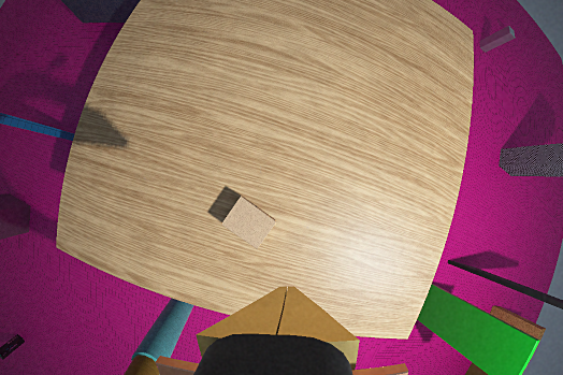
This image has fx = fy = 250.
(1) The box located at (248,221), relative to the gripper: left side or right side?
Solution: Left, that's it.
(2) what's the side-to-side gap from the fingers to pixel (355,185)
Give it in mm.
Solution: It comes to 122 mm to the right.
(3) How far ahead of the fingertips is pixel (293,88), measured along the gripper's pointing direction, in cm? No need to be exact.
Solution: 34 cm forward.
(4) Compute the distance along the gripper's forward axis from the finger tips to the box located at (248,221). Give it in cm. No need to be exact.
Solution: 27 cm in the pointing direction.
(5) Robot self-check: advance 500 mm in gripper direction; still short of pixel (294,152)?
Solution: no
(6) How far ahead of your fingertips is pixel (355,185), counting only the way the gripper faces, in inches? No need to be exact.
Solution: Looks like 14 in.
